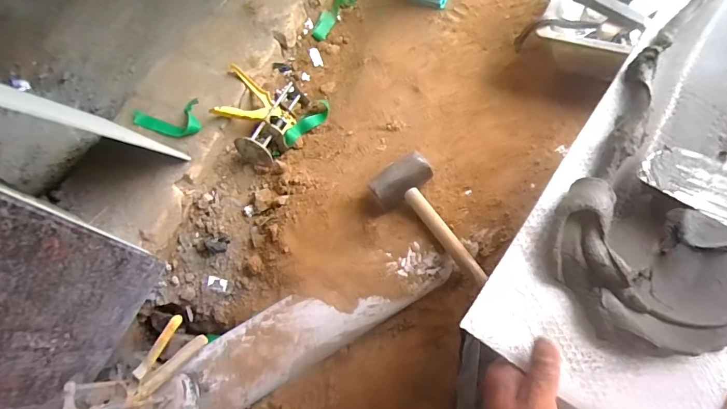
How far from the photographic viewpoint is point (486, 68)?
909mm

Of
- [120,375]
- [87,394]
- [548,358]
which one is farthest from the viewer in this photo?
[120,375]

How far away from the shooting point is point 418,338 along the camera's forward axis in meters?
0.728

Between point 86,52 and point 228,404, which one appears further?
point 86,52

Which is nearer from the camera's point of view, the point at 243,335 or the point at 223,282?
the point at 243,335

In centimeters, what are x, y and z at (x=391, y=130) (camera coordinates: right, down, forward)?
(5.8, -15.7, 85.7)

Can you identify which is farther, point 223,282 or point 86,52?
point 86,52

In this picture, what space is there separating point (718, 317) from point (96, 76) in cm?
120.5

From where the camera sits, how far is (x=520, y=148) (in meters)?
0.811

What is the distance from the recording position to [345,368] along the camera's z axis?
2.323ft

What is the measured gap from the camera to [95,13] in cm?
99.6

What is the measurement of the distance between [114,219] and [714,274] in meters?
0.858

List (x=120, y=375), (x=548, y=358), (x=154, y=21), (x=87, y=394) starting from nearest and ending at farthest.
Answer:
(x=548, y=358) < (x=87, y=394) < (x=120, y=375) < (x=154, y=21)

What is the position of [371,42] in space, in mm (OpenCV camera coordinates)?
(19, -381, 957)

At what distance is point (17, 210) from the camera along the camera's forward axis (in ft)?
1.395

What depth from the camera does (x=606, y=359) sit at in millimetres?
355

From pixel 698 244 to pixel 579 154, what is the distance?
12.9 cm

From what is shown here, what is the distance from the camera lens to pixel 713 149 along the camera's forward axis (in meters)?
0.389

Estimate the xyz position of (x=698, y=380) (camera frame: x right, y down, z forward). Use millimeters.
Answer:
(285, 150, 347)

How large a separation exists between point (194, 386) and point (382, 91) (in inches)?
26.49

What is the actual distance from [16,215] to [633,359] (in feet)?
2.015

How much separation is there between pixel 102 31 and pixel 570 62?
1.100 m

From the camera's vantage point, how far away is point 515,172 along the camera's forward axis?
2.570ft
